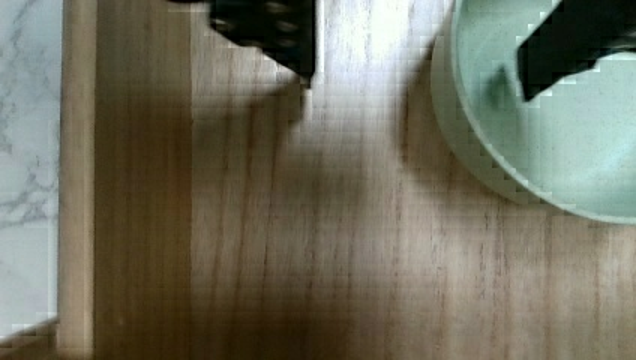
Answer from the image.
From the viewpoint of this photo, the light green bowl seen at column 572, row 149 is 20 centimetres away.
